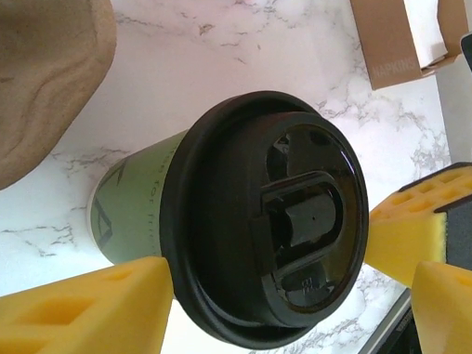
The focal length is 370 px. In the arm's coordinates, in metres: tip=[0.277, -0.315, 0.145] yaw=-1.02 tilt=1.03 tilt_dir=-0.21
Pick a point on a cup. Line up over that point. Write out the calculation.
Cup: pixel (263, 231)
Spot straight below the gripper: (273, 275)
Offset right in the picture ≈ -0.005 m
Offset up in the picture ≈ 0.011 m
Picture right, in the arm's axes = (cos(yaw), sin(yaw)) = (cos(-1.02), sin(-1.02)) = (0.523, -0.852)
Picture up, in the arm's axes = (-sin(yaw), cos(yaw)) = (0.852, 0.523)
Move = offset right × picture right + offset up × picture up = -0.005 × (0.523, -0.852) + 0.011 × (0.852, 0.523) = (0.007, 0.010) m
Goal = tip + move = (0.277, -0.315) + (0.007, 0.010) = (0.284, -0.305) m
Length of the move = √(0.007² + 0.010²) = 0.012 m
Lined up before moving (within 0.02 m)? 0.012 < 0.02, so yes
